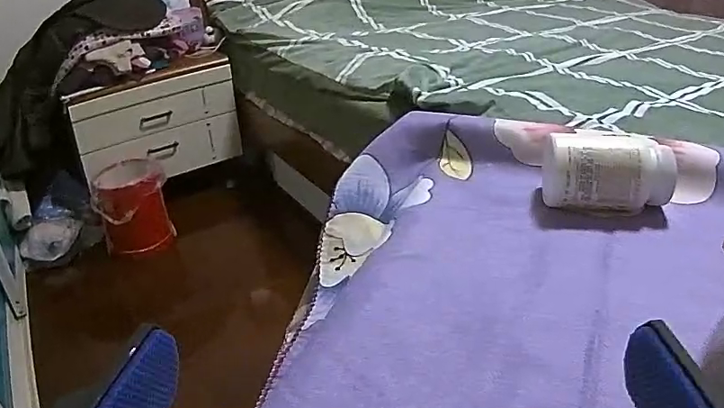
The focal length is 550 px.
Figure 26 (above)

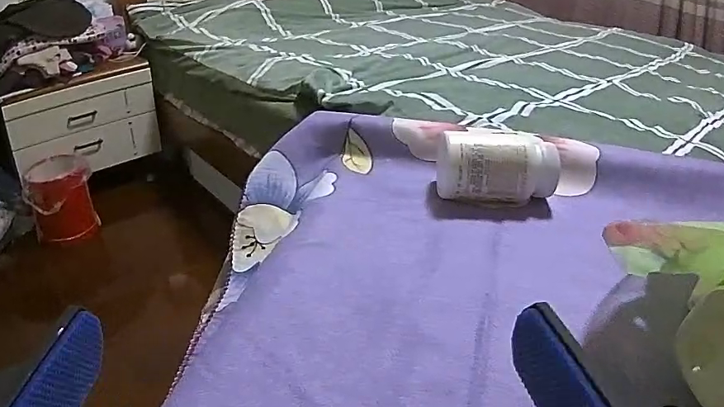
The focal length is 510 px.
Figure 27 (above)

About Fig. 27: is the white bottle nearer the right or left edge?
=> right
